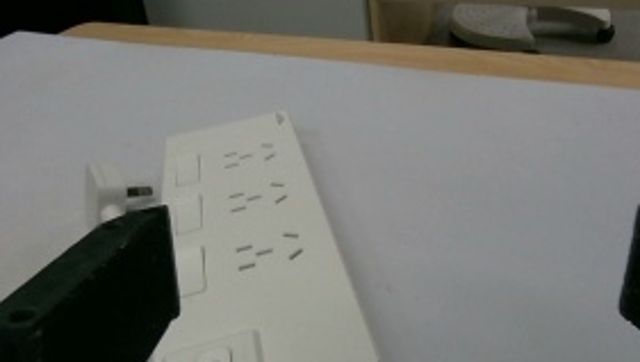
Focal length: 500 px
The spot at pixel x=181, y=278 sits 22.8 cm from the camera.
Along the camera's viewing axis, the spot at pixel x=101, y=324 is 7.3 cm out.
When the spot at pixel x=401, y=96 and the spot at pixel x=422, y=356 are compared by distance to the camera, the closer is the spot at pixel x=422, y=356.
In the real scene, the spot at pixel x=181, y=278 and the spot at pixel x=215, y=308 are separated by 2.7 cm, point to point.
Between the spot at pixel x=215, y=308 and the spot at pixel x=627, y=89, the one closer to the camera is the spot at pixel x=215, y=308.
